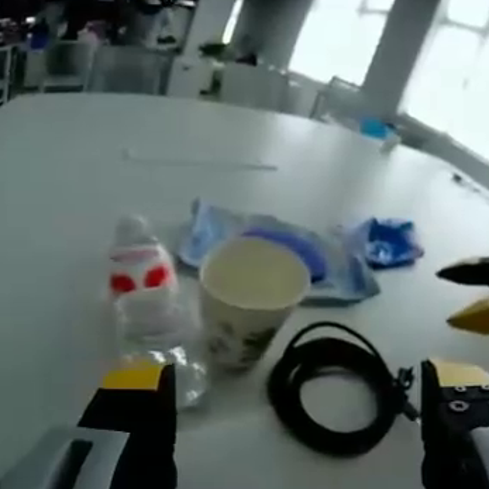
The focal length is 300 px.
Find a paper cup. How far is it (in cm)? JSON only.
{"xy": [252, 278], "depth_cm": 21.5}
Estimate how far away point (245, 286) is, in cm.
21.3
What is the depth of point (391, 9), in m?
2.388
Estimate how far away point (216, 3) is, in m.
4.050
